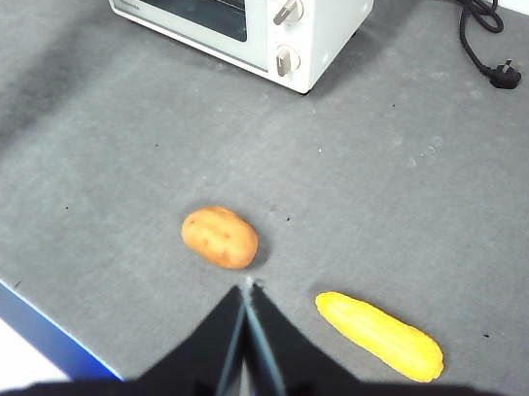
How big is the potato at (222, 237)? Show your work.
Physical span ≈ 8.9 cm
Edge pixels: (188, 214), (252, 258)
Apparent span = sqrt((252 - 188)^2 + (258 - 214)^2) = 78 px
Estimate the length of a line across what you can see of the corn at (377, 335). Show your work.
Physical span ≈ 4.1 cm
Edge pixels: (368, 350), (391, 316)
Apparent span = sqrt((391 - 368)^2 + (350 - 316)^2) = 41 px
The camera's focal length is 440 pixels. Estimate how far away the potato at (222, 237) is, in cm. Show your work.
Depth = focal length * physical span / apparent span = 440 * 8.9 / 78 = 50.2 cm
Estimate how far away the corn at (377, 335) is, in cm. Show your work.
Depth = focal length * physical span / apparent span = 440 * 4.1 / 41 = 44.0 cm
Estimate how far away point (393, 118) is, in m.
0.612
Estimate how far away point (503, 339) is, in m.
0.462
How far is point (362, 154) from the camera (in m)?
0.585
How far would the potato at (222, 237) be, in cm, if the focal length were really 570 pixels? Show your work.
Depth = focal length * physical span / apparent span = 570 * 8.9 / 78 = 65.0 cm
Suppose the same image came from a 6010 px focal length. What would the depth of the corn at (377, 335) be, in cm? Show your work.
Depth = focal length * physical span / apparent span = 6010 * 4.1 / 41 = 601.0 cm
